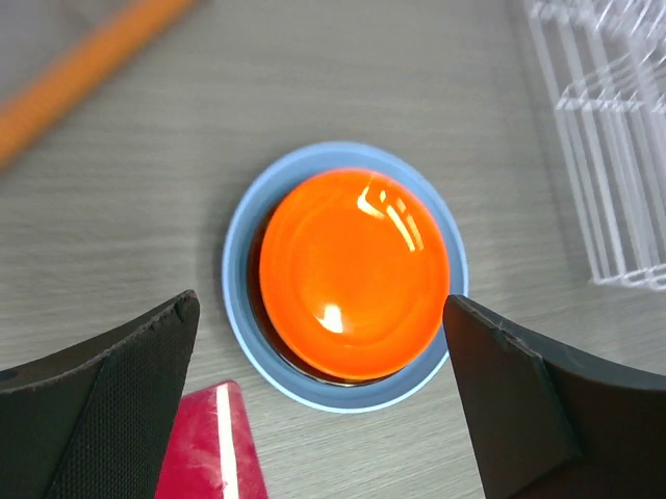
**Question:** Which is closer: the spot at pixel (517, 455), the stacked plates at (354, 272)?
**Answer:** spot at pixel (517, 455)

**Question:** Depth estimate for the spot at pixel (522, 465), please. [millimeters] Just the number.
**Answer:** 92

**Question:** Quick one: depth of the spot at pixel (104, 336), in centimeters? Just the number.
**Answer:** 10

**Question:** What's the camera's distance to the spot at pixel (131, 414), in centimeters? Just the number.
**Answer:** 10

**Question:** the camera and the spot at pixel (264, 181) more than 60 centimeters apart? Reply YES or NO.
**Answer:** NO

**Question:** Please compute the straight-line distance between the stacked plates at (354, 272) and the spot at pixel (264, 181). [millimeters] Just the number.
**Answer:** 93

